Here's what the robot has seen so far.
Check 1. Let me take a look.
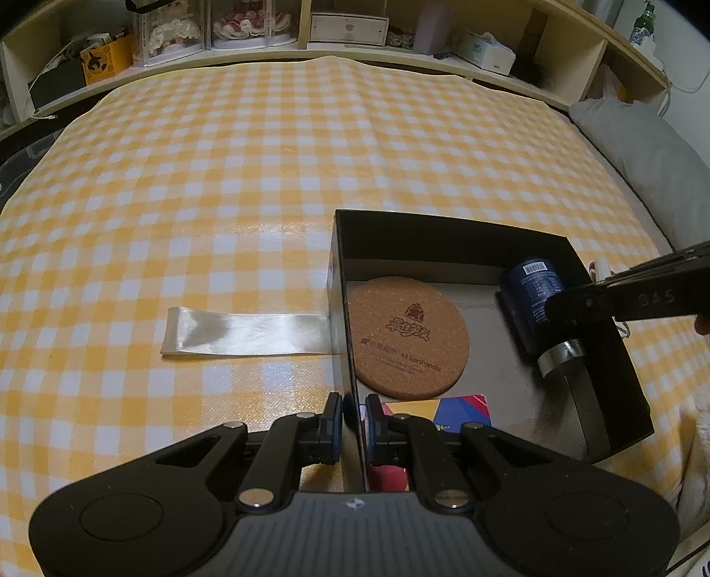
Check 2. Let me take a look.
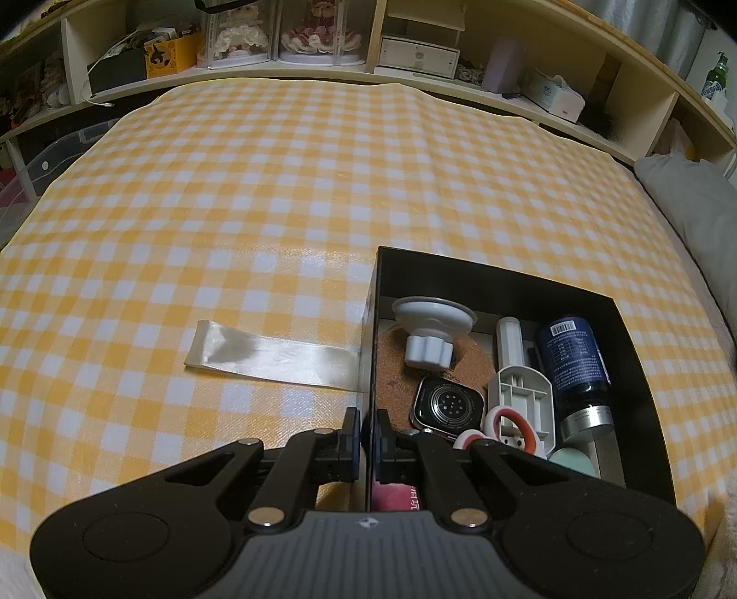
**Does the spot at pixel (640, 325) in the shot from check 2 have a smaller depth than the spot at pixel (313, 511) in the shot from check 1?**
No.

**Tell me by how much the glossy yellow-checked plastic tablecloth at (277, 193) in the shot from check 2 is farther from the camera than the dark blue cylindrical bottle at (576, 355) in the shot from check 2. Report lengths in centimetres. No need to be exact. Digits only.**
11

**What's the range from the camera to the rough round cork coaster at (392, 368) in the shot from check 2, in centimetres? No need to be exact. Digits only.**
23

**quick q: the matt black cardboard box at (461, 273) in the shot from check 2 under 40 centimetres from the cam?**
Yes.

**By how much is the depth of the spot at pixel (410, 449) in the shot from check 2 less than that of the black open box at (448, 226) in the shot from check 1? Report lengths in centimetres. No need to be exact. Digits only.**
12

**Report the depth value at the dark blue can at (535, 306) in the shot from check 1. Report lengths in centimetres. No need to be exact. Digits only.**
22

